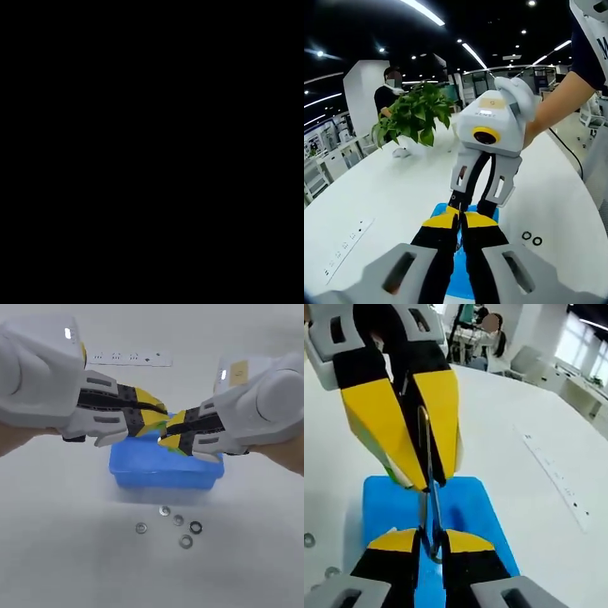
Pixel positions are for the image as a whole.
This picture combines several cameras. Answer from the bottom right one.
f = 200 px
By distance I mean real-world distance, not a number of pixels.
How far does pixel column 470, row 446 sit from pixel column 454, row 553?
27.6 cm
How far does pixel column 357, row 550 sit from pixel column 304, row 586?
6.9 cm
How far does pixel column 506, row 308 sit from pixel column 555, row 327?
119.8 cm
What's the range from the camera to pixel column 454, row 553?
8.5 cm
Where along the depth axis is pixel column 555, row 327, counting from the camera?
326.8 cm
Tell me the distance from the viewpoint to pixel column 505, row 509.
26.6 cm
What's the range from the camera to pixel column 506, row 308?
351.1 cm
